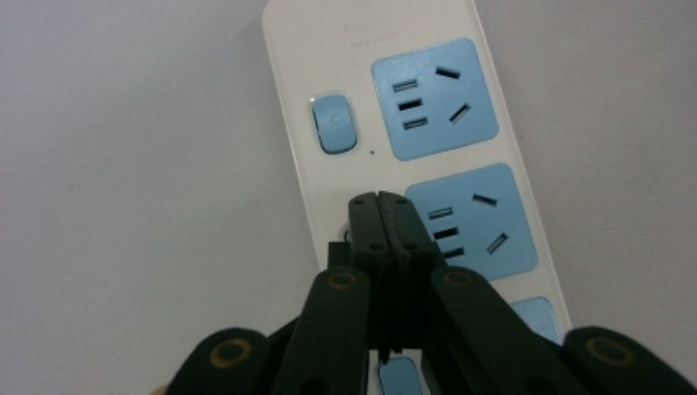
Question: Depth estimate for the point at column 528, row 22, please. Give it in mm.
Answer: 147 millimeters

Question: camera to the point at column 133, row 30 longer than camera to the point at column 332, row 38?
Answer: yep

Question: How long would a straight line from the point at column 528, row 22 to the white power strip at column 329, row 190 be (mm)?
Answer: 112 millimeters

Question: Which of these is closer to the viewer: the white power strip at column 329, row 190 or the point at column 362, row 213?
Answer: the point at column 362, row 213

